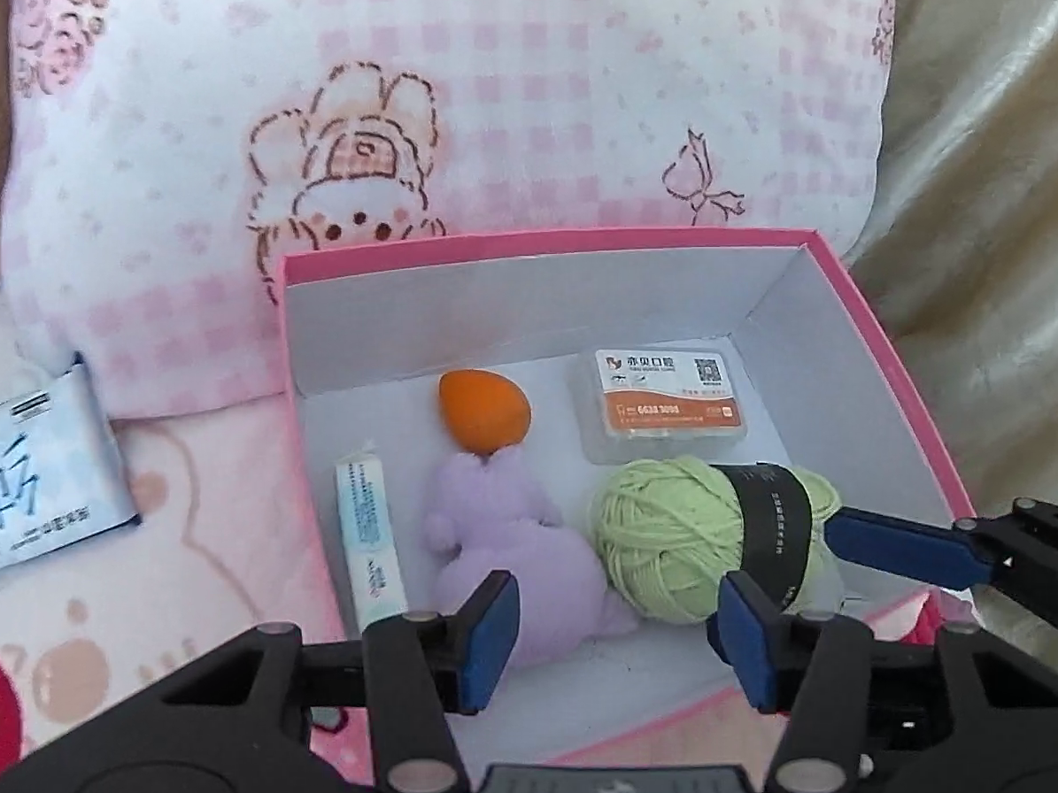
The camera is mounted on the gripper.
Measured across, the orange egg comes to 4.1 cm.
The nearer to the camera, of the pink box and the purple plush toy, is the purple plush toy.
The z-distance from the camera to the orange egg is 31.0 cm.
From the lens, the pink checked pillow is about 22.3 cm away.
